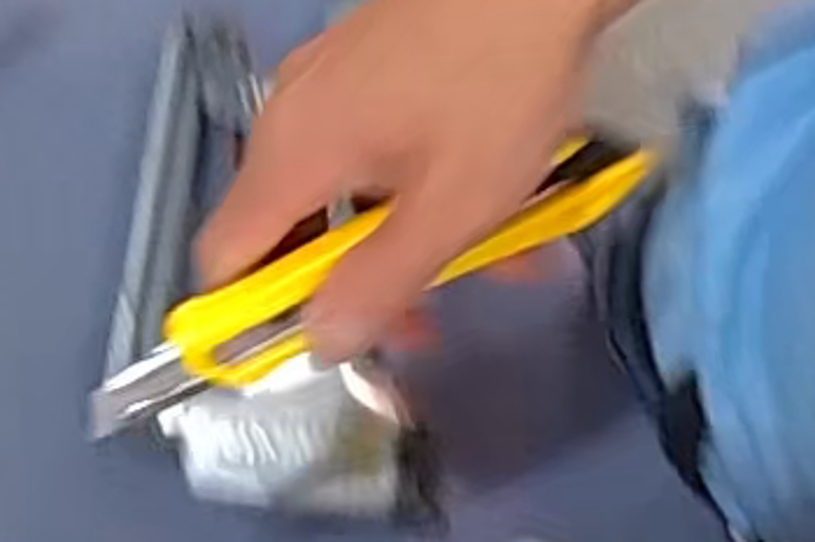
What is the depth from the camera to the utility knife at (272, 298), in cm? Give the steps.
Edges: (90, 411), (648, 148)
Actual span parallel to the image plane ≈ 17.1 cm
Span in the image = √((648 - 90)² + (411 - 148)²) = 617 px
Focal length ≈ 1340 px
Depth = focal length · actual span / span in the image = 1340 · 17.1 / 617 = 37.1 cm
